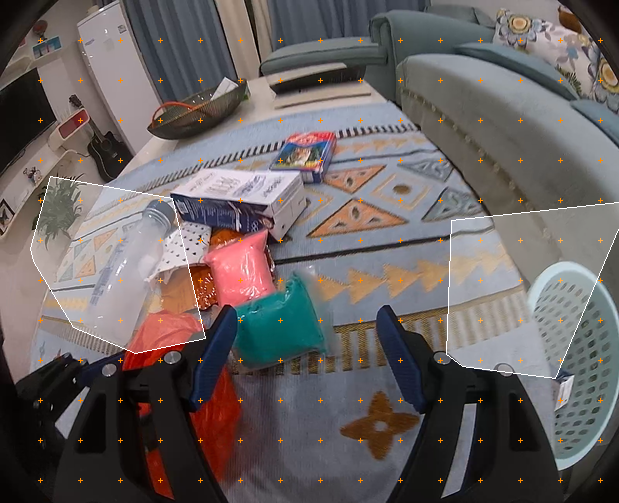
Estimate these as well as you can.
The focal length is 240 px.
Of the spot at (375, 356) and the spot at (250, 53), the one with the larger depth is the spot at (250, 53).
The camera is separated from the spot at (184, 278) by 18.6 cm.
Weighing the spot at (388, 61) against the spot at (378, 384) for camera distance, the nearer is the spot at (378, 384).
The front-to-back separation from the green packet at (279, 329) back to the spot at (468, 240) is 4.0 cm.
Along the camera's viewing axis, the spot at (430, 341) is 12.7 cm out.
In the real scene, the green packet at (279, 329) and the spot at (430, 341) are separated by 9.3 cm, point to point.
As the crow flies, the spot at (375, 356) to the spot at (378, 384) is 1.8 cm.
